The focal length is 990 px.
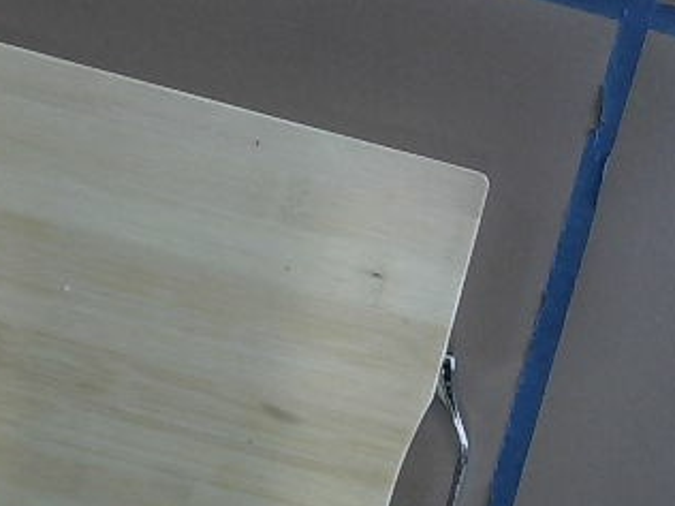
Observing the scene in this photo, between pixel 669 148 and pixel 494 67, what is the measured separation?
7.1 cm

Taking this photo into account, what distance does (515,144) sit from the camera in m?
0.353

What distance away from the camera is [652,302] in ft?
1.164

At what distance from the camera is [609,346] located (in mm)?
357

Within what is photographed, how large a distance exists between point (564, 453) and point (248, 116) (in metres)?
0.168

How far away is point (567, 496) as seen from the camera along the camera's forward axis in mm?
361

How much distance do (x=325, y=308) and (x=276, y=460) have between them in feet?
0.185

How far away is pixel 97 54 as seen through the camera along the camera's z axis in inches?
14.13

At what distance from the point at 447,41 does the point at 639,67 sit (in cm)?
7.1

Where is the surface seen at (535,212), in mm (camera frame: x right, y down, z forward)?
(72, -15, 354)

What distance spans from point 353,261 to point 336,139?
43 mm

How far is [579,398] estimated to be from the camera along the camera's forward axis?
0.358m

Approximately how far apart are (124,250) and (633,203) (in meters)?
0.182

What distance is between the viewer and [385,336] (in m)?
0.348

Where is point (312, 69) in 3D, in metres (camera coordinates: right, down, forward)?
(-0.009, -0.066, 0.355)

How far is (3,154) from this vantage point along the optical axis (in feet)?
1.153

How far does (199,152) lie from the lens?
1.143ft

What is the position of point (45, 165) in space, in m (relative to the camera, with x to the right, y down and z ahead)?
(-0.101, -0.031, 0.351)
